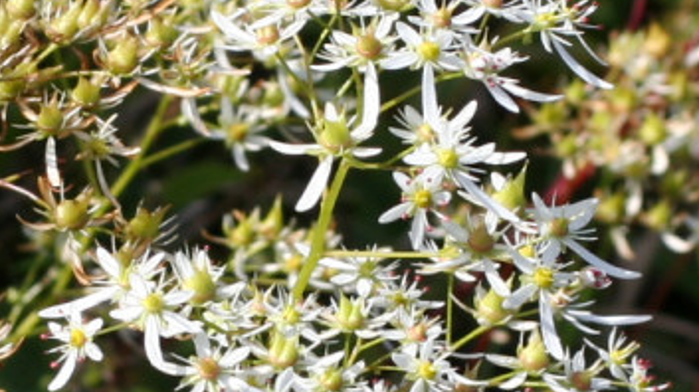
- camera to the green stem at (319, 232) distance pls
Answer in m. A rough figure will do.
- I'd say 0.19 metres.
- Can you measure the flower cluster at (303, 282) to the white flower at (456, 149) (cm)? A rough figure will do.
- Roughly 2 centimetres in a straight line.
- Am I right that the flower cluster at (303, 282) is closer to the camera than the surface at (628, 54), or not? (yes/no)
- yes
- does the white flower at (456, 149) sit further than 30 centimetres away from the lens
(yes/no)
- no
